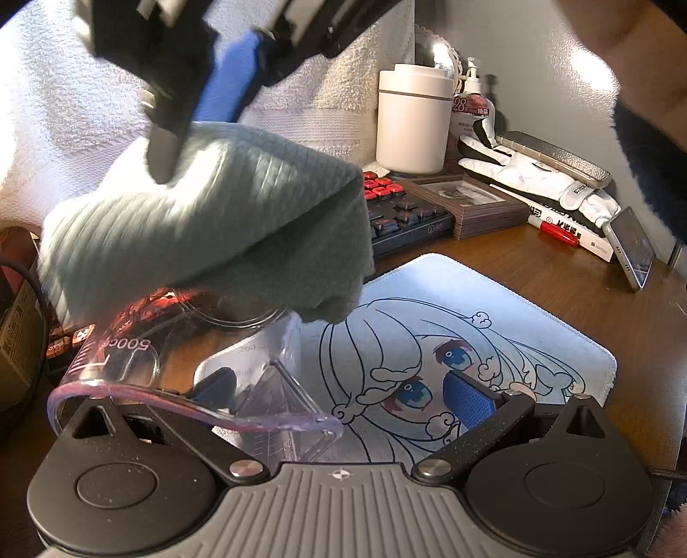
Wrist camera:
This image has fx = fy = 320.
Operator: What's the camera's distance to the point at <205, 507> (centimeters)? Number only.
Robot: 4.5
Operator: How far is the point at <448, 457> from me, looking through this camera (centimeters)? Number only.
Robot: 6.3
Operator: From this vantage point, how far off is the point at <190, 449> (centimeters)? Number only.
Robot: 6.3
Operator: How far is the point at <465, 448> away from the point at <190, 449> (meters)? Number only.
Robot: 0.066
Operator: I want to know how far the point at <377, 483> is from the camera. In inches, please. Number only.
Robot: 2.2
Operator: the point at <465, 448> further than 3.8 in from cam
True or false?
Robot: False
